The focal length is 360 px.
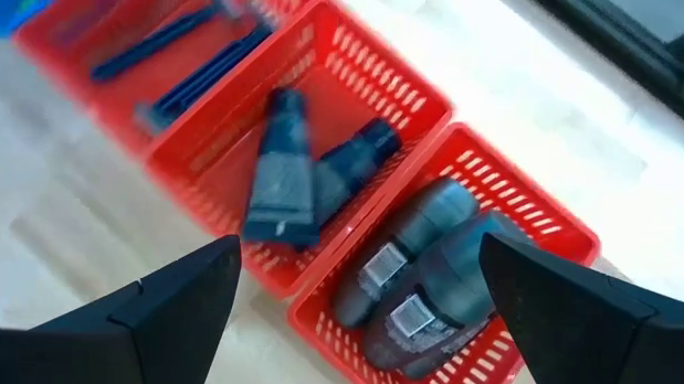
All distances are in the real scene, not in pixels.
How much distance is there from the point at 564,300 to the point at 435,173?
176mm

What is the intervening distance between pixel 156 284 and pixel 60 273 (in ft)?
0.70

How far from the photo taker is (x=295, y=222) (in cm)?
21.1

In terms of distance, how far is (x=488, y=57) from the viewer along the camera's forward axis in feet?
0.95

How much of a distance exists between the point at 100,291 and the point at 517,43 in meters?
0.36

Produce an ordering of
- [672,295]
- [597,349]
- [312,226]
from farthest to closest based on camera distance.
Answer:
[672,295]
[312,226]
[597,349]

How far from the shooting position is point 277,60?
227 mm

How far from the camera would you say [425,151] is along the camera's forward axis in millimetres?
208

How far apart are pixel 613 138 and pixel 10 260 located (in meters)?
0.44

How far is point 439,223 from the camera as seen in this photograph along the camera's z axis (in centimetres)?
21.1

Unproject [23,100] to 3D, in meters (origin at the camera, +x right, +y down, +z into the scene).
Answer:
(-0.225, -0.064, 0.248)

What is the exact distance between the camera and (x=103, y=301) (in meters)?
0.07

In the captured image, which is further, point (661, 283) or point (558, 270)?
point (661, 283)

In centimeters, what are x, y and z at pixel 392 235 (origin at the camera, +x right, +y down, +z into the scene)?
(3.1, 2.6, 21.7)

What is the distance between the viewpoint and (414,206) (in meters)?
0.22

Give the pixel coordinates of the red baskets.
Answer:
(359,40)

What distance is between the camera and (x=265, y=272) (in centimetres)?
19.0

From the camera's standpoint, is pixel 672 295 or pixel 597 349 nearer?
pixel 597 349
